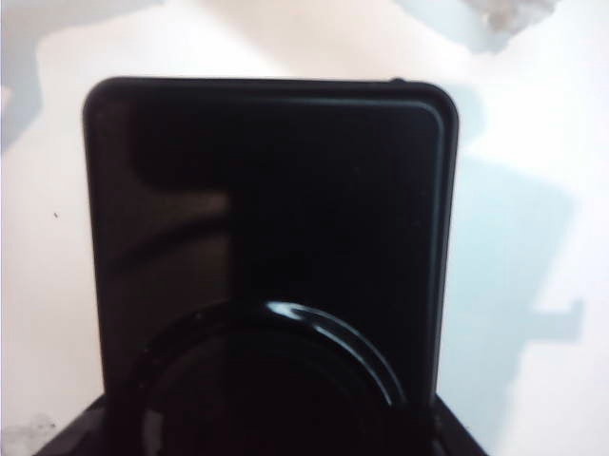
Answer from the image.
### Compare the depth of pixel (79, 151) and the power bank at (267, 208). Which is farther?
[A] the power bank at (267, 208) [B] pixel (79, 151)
[B]

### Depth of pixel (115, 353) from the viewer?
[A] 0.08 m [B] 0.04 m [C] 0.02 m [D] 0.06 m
[A]

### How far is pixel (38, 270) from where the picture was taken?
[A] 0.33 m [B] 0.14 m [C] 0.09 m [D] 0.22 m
[D]

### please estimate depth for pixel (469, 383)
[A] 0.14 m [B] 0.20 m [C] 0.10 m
[B]

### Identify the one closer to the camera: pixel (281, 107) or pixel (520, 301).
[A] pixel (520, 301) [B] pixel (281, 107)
[B]

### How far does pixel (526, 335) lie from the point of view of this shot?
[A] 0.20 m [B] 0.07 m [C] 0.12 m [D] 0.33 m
[A]

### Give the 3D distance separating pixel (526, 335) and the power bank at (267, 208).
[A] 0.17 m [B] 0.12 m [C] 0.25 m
[A]

